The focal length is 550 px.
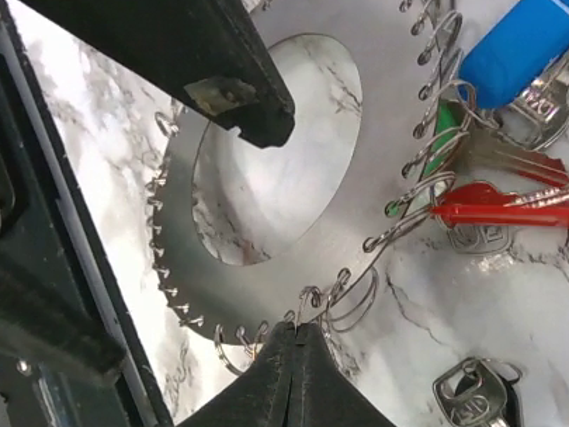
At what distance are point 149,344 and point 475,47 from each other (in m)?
0.210

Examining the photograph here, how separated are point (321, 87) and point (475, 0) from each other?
0.210 feet

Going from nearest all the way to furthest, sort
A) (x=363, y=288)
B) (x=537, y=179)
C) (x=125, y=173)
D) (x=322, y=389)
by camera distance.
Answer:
(x=322, y=389) → (x=537, y=179) → (x=363, y=288) → (x=125, y=173)

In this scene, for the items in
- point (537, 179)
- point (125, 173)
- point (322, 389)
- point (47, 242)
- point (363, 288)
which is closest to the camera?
point (322, 389)

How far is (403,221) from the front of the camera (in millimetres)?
158

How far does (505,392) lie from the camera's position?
16.8cm

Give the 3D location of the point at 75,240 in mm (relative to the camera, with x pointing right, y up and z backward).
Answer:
(-125, -17, -338)

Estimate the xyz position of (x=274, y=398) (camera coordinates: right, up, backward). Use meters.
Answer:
(-0.002, -0.031, -0.091)

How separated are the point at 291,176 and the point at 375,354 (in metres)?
0.079

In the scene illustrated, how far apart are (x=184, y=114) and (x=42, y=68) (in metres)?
0.141

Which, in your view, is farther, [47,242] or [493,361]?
[47,242]

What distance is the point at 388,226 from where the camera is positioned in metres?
0.158

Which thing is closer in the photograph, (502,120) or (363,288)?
(502,120)

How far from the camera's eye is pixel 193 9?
91 millimetres

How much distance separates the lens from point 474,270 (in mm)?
179

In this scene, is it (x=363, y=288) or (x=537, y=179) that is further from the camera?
(x=363, y=288)

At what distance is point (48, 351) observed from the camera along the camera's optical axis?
0.072 meters

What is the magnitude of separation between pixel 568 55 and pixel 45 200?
0.301 meters

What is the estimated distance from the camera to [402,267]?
19.6 cm

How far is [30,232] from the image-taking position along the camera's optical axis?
0.359 meters

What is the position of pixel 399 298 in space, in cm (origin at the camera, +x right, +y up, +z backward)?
(4.2, -3.1, -19.6)

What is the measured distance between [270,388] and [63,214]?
284 mm

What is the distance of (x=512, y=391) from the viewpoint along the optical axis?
17.0 centimetres
